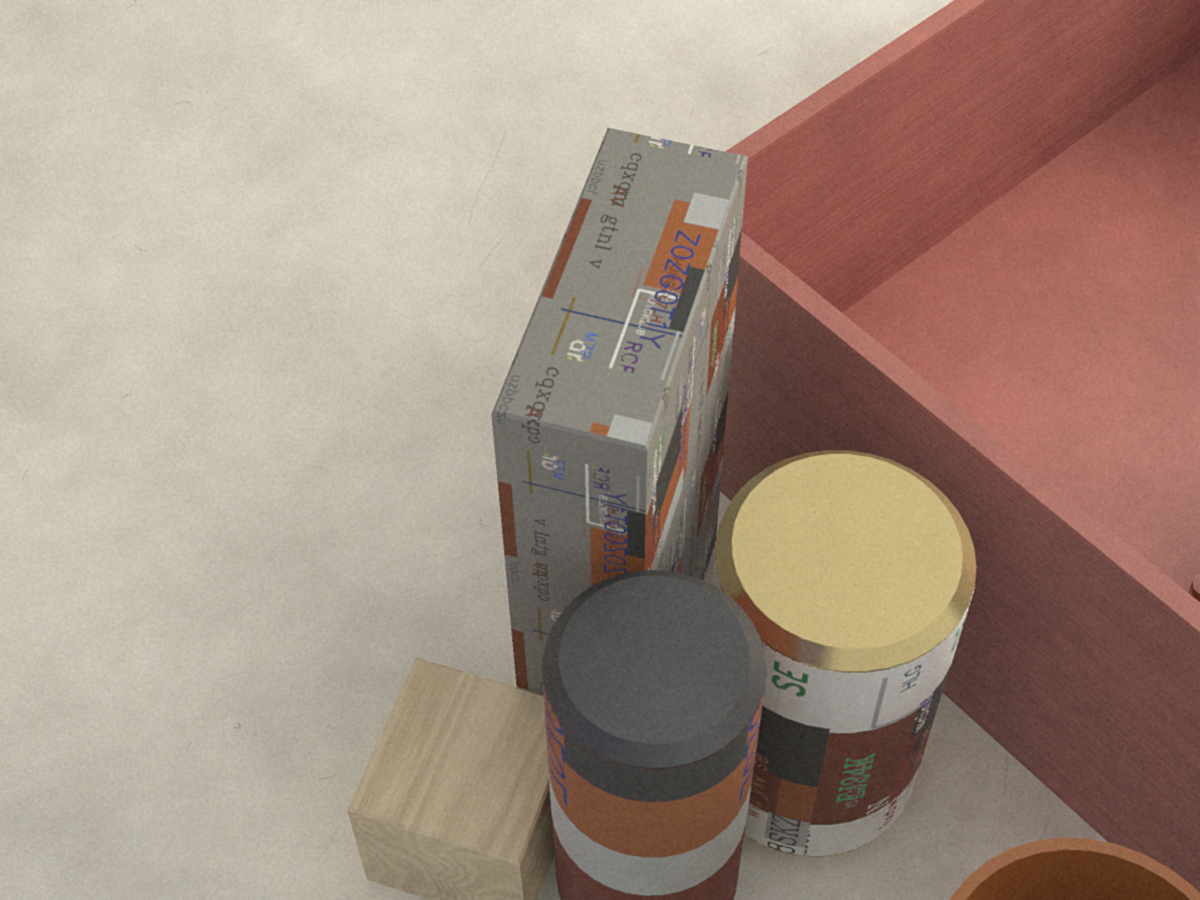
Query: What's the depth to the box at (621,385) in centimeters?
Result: approximately 42.2 cm
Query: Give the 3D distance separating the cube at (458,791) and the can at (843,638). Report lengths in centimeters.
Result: approximately 12.2 cm
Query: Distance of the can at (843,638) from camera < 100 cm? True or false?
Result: true
